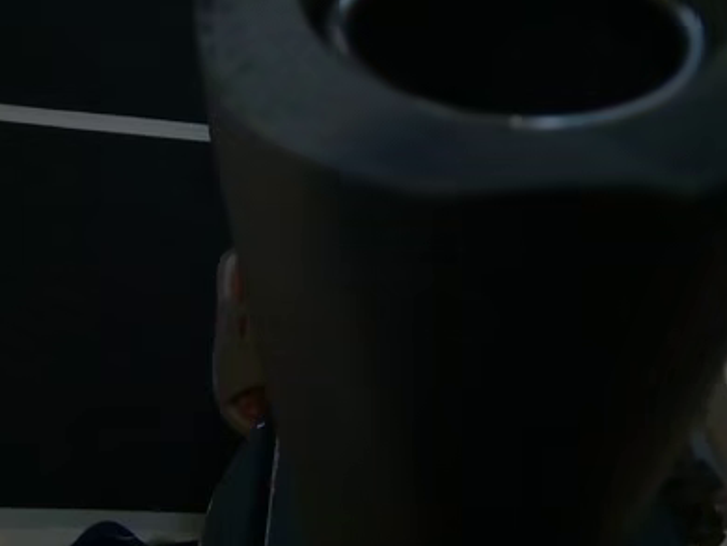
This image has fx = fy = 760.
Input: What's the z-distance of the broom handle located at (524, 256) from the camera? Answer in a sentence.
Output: Measured from the camera, the broom handle located at (524, 256) is 42 millimetres away.
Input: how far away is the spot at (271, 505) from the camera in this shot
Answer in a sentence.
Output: From the lens, the spot at (271, 505) is about 70 millimetres away.
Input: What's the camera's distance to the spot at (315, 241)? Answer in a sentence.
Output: Measured from the camera, the spot at (315, 241) is 43 millimetres away.
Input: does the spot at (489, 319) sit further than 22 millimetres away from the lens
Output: Yes.
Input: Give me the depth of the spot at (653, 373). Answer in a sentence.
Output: The camera is separated from the spot at (653, 373) by 49 millimetres.
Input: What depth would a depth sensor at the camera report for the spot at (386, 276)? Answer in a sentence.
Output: The z-distance from the camera to the spot at (386, 276) is 43 millimetres.
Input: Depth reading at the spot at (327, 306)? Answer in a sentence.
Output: The spot at (327, 306) appears at a camera distance of 46 millimetres.
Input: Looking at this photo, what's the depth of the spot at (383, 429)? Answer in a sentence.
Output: The camera sees the spot at (383, 429) at a depth of 51 millimetres.
